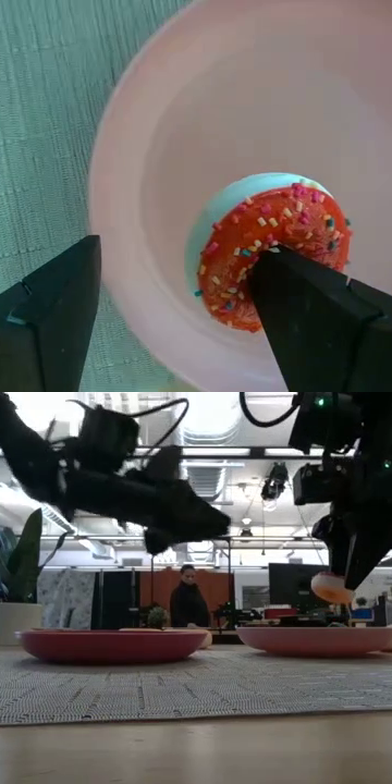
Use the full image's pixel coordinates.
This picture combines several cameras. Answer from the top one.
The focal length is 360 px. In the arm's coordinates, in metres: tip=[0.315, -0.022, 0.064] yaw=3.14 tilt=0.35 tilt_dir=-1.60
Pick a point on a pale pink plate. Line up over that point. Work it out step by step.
Pale pink plate: pixel (160, 142)
Spot straight below the gripper: (181, 254)
Error right in the image ~ -0.004 m
Error up in the image ~ 0.041 m
Image right, in the arm's axes = (cos(yaw), sin(yaw)) = (cos(3.14), sin(3.14)) = (-1.000, 0.002)
Image up, in the arm's axes = (-sin(yaw), cos(yaw)) = (-0.002, -1.000)
Move = error right * image right + error up * image up = -0.004 * (-1.000, 0.002) + 0.041 * (-0.002, -1.000) = (0.004, -0.041) m
Target = tip + move = (0.315, -0.022) + (0.004, -0.041) = (0.319, -0.063) m
Distance to move = sqrt(0.004**2 + (-0.041)**2) = 0.041 m
Already lined up (within 0.02 m)? 0.041 >= 0.02, so no
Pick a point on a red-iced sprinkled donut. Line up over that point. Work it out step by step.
Red-iced sprinkled donut: pixel (248, 231)
Spot straight below the gripper: (181, 254)
Error right in the image ~ 0.015 m
Error up in the image ~ 0.009 m
Image right, in the arm's axes = (cos(yaw), sin(yaw)) = (cos(3.14), sin(3.14)) = (-1.000, 0.002)
Image up, in the arm's axes = (-sin(yaw), cos(yaw)) = (-0.002, -1.000)
Move = error right * image right + error up * image up = 0.015 * (-1.000, 0.002) + 0.009 * (-0.002, -1.000) = (-0.015, -0.009) m
Target = tip + move = (0.315, -0.022) + (-0.015, -0.009) = (0.300, -0.031) m
Distance to move = sqrt((-0.015)**2 + (-0.009)**2) = 0.017 m
Already lined up (within 0.02 m)? 0.017 < 0.02, so yes
